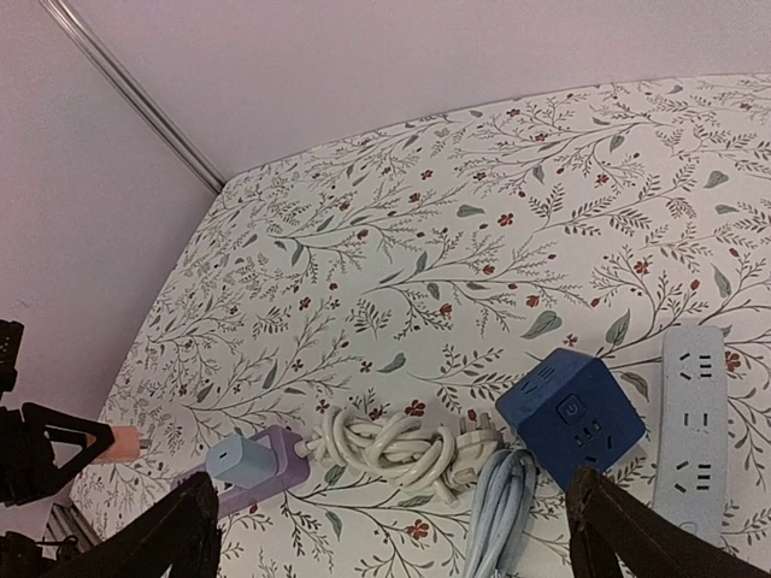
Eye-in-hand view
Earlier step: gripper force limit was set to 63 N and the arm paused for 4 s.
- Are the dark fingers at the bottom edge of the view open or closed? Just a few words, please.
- Wide open
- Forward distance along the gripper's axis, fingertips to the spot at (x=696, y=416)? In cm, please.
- Approximately 7.5 centimetres.
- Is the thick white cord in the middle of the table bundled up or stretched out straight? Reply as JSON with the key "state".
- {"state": "bundled up"}
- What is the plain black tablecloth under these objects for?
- The tablecloth isn't plain black; it's white with a pattern of leaves and red flowers.
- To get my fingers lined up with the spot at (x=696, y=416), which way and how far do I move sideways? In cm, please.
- Right 18.3 centimetres.
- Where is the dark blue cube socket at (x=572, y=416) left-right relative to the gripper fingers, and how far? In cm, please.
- Right 9.4 centimetres.
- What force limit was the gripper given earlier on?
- The gripper's force limit was set to 63 N.
